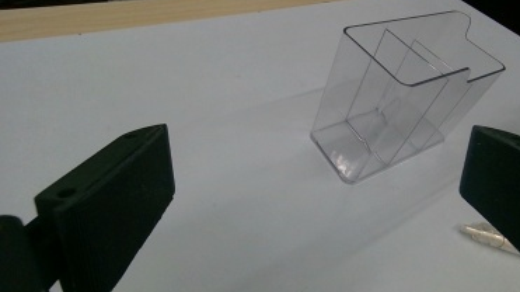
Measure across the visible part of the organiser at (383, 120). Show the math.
Real span ~ 15.5 cm
Edges: (314, 141), (466, 33)
Span in the image = sqrt((466 - 314)**2 + (141 - 33)**2) = 186 px
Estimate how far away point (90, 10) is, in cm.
35.8
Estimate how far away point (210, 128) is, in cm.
25.1
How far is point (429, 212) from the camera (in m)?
0.236
